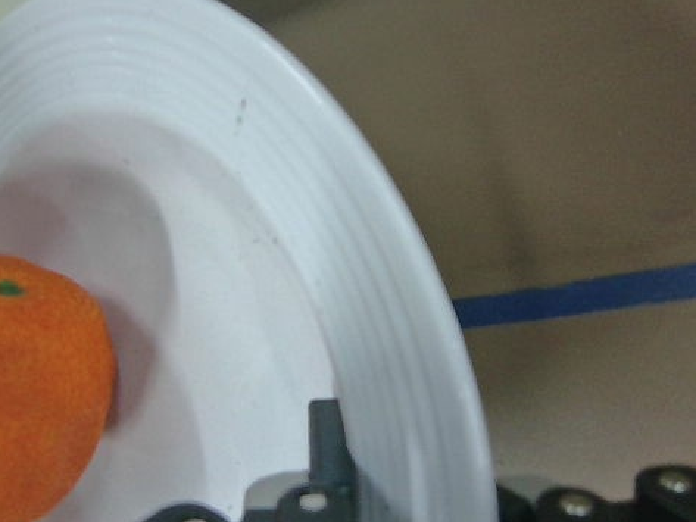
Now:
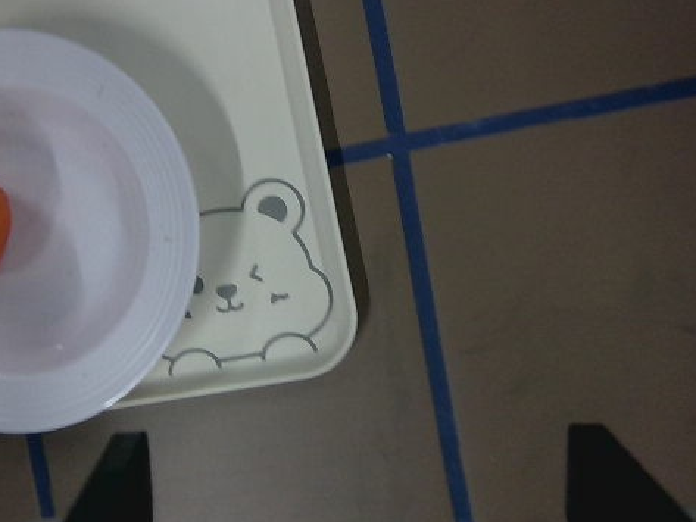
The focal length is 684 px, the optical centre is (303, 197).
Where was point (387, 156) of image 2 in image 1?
out of view
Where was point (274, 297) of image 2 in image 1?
out of view
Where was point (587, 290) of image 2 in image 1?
out of view
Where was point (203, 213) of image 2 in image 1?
out of view
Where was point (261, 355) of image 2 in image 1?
out of view
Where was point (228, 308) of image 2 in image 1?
out of view
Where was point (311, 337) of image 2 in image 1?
out of view
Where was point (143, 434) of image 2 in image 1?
on the gripper
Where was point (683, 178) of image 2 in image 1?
out of view
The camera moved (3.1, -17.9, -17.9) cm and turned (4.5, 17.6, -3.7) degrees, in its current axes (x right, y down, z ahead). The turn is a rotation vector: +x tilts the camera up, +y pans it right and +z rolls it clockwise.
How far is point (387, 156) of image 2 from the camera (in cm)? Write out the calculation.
Match in image 1: out of view, so can't triangulate
Estimated depth ≈ 37.2 cm
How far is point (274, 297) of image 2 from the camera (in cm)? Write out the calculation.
Match in image 1: out of view, so can't triangulate
Estimated depth ≈ 38.4 cm
